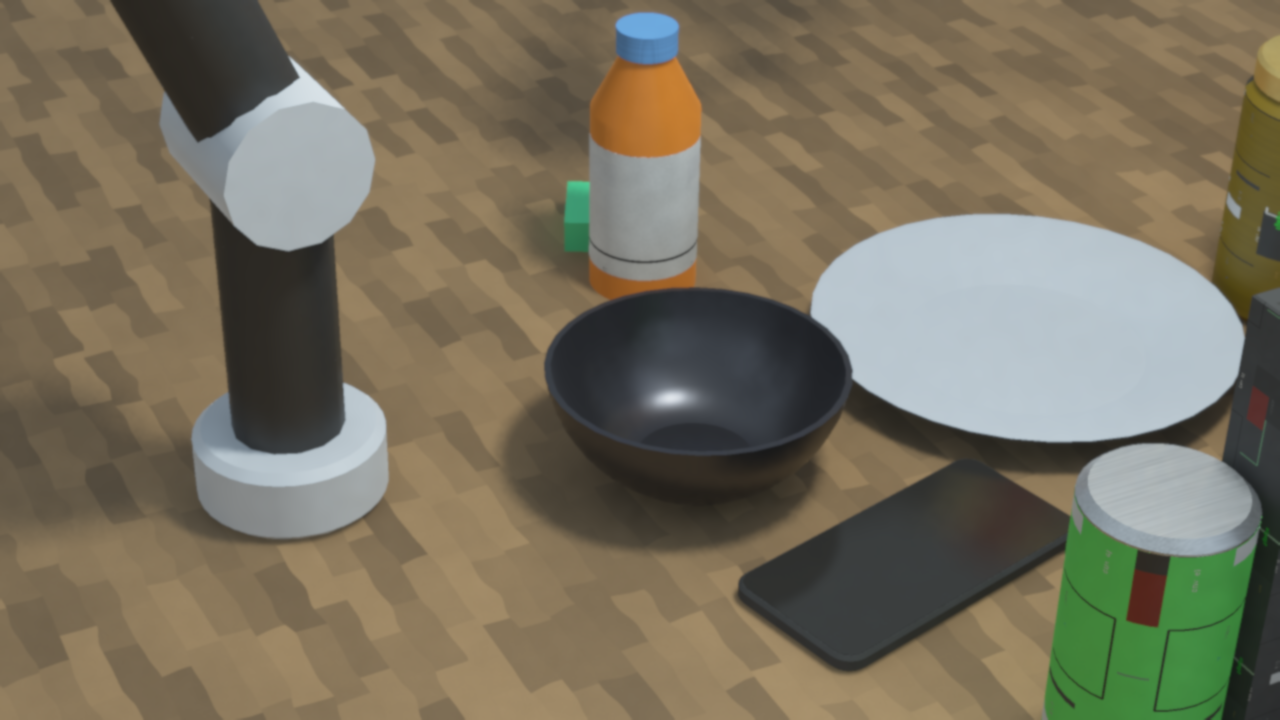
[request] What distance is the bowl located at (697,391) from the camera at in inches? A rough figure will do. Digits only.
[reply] 42
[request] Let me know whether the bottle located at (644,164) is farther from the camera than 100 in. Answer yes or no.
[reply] No.
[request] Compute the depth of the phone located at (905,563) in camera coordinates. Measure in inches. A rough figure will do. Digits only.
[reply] 38
